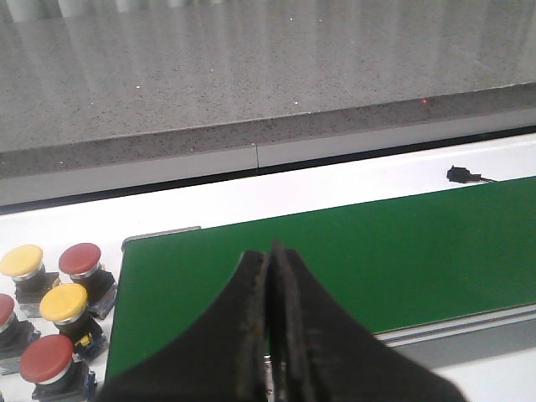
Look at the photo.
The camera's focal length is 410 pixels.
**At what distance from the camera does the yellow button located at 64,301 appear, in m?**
0.355 metres.

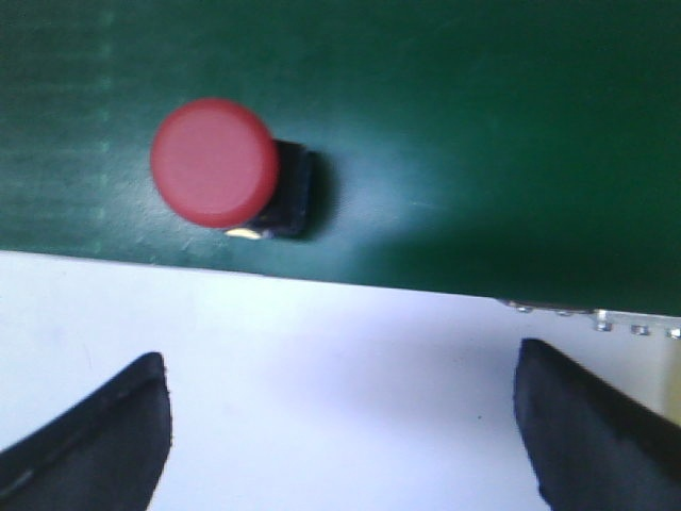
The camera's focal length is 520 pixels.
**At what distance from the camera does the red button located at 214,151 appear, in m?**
0.149 metres.

